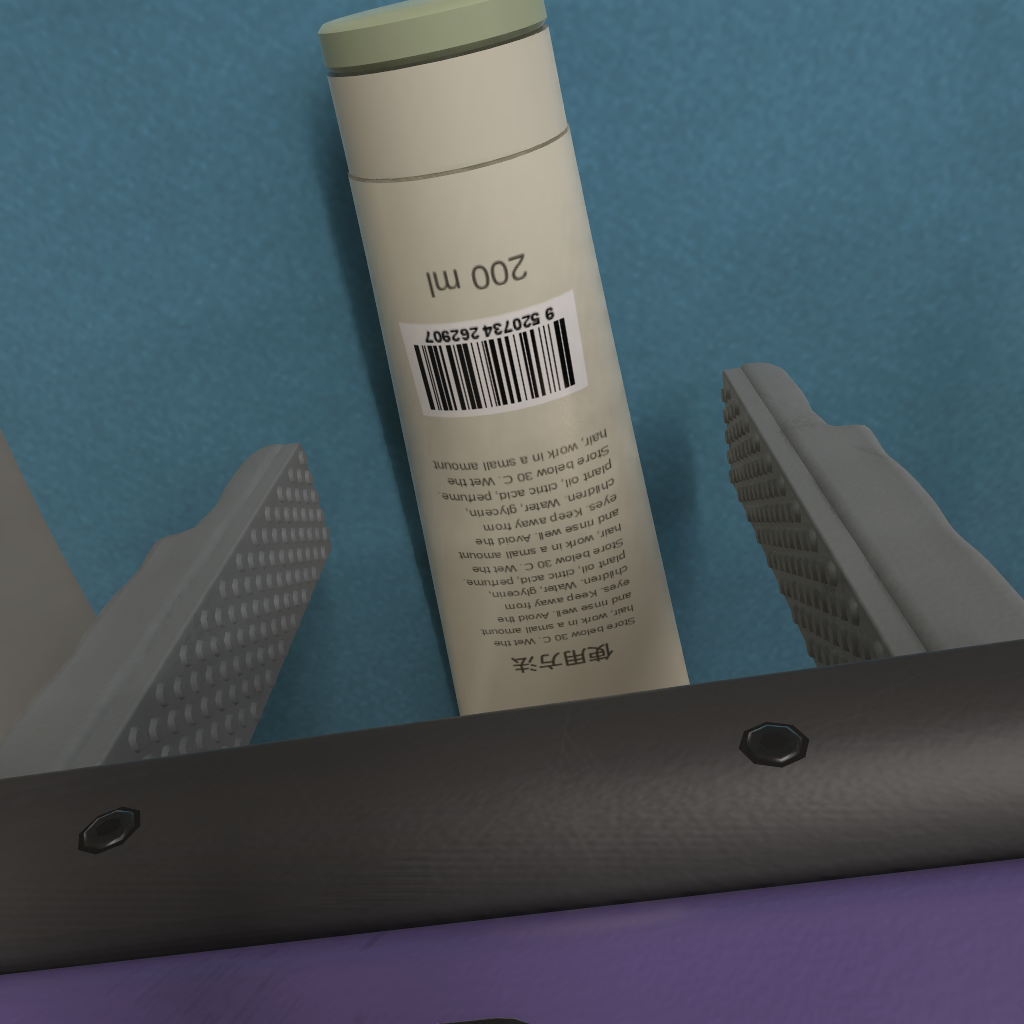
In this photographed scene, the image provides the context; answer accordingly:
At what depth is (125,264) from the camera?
204 millimetres

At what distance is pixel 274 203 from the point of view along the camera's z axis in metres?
0.20

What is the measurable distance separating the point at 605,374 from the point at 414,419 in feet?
0.13

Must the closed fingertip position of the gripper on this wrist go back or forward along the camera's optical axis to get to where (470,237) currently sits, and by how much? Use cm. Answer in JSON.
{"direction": "back", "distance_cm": 2.6}

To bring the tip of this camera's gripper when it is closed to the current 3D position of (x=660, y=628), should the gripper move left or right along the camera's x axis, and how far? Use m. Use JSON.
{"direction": "right", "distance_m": 0.034}

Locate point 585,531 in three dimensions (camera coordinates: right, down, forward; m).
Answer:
(0.016, 0.004, 0.199)

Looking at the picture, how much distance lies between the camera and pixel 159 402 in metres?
0.22

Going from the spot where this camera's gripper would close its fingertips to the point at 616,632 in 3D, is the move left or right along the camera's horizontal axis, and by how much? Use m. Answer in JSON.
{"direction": "right", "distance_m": 0.023}

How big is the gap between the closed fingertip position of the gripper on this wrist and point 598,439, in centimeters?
1.7

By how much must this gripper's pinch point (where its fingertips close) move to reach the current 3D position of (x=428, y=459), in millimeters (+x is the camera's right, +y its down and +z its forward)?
(-18, -1, 6)

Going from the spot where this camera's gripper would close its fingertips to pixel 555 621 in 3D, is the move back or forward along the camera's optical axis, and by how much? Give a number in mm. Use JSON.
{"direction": "forward", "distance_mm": 30}

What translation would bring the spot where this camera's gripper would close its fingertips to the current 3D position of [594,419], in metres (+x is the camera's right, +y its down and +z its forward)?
(0.015, -0.008, 0.001)

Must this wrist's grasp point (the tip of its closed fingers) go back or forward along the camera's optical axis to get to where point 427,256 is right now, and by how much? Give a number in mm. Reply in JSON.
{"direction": "back", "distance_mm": 23}

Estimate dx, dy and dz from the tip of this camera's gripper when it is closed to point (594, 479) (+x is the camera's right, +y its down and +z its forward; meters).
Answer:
(0.016, 0.003, 0.007)

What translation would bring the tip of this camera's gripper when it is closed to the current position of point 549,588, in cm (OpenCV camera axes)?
(0.7, 2.7, 2.3)

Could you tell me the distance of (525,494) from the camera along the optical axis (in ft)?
0.63

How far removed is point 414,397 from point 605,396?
0.04 m

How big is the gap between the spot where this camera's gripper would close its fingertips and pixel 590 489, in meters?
0.02

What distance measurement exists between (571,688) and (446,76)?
0.467 feet

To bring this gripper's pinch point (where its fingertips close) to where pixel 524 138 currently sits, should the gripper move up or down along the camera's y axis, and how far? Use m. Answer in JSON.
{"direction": "up", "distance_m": 0.052}
